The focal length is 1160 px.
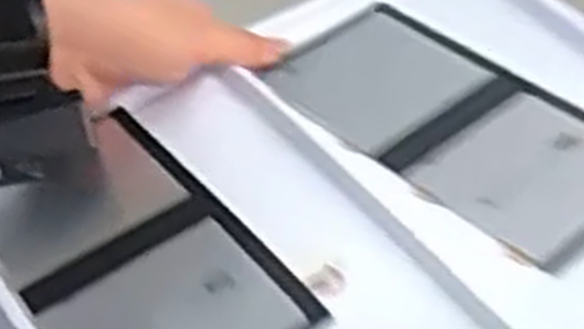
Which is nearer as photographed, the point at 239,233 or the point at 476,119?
the point at 239,233

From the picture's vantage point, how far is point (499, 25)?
0.603 metres

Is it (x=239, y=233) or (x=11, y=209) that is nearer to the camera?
(x=239, y=233)

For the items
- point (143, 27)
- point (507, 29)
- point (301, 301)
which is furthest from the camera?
point (507, 29)

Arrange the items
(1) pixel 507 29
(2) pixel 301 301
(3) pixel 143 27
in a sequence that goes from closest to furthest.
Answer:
(2) pixel 301 301 < (3) pixel 143 27 < (1) pixel 507 29

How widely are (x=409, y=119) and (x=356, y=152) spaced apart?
3.6 centimetres

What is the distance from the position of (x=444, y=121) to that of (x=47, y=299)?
20.2cm

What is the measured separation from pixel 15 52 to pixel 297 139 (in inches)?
5.31

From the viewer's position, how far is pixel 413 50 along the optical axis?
0.596 m

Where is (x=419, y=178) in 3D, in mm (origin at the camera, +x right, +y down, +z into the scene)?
(56, 6, 526)

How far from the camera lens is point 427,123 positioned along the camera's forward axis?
553mm

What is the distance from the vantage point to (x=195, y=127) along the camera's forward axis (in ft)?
1.889

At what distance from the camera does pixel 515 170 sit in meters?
0.524

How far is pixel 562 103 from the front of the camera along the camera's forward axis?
56.5 cm

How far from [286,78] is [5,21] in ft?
0.474

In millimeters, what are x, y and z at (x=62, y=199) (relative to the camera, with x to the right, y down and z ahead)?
(-105, 16, 528)

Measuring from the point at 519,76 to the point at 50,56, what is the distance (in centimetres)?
22.5

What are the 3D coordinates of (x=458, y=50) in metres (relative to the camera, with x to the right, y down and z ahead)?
(0.081, -0.056, 0.590)

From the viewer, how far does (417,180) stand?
52.5cm

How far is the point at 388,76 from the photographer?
1.898ft

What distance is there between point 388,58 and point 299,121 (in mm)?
72

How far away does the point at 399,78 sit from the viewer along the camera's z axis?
22.79 inches

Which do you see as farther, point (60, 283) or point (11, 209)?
point (11, 209)
